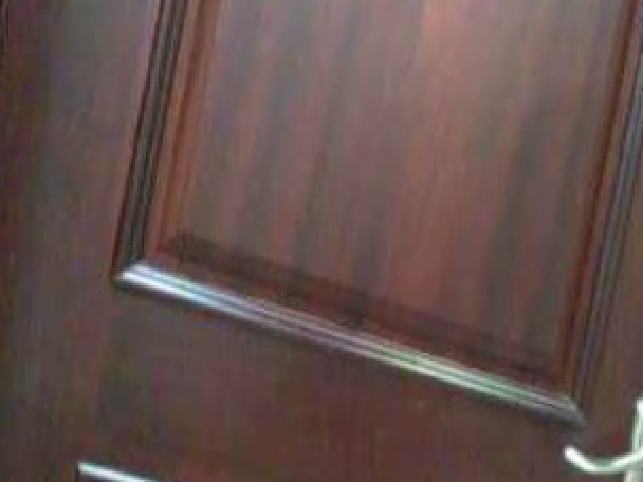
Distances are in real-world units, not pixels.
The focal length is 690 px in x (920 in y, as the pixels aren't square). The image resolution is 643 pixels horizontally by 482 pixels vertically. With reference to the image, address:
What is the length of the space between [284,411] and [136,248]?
0.17 meters

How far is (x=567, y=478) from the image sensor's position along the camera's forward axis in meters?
0.67

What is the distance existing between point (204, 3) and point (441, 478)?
40.8 cm

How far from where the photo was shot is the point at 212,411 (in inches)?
26.39

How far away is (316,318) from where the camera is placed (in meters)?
0.67

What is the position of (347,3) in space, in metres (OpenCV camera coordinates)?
(0.029, -0.169, 0.681)

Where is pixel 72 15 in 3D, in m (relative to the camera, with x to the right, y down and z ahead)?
(-0.213, -0.146, 0.671)

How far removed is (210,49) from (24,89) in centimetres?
16.0

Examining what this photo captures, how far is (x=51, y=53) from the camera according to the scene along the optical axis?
0.67 m

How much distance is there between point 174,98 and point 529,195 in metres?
0.35

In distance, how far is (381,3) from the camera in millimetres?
682

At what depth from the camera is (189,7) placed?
0.68m

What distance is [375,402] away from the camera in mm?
673

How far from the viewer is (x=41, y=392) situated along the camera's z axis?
2.187ft

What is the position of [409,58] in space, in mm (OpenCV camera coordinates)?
(88, -133, 680)

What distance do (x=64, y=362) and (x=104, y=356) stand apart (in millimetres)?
34

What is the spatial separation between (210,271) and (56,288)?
13.4 centimetres

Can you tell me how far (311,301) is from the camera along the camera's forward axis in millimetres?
675
